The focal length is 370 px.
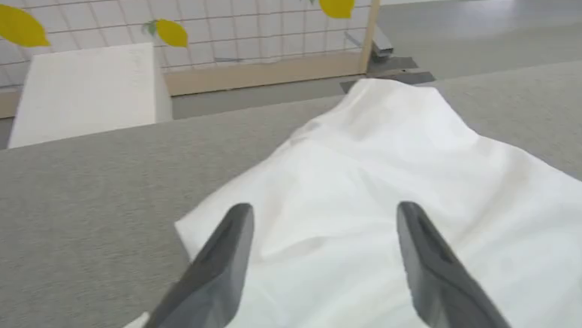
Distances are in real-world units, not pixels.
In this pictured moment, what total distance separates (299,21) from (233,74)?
186 mm

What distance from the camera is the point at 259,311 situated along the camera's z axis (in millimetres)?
188

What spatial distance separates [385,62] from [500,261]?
0.84m

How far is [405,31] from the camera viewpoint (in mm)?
1078

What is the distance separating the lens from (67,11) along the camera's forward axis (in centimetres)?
66.5

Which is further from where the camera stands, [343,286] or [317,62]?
[317,62]

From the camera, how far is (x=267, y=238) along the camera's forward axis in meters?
0.20

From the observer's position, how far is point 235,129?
0.30m

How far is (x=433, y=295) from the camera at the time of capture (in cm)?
7.5

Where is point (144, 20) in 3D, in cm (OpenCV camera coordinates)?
(-27.1, -26.6, 71.0)

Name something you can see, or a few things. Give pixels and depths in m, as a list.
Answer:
- garment [508,231]: 0.236 m

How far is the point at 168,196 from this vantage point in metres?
0.25

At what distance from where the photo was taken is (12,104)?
2.543ft

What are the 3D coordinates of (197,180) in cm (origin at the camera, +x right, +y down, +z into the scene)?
(-6.5, 1.1, 26.1)

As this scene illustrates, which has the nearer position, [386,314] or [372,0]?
[386,314]

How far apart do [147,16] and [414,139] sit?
2.020 ft

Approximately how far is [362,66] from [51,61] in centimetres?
65.8

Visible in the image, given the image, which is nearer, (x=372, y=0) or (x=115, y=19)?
(x=115, y=19)
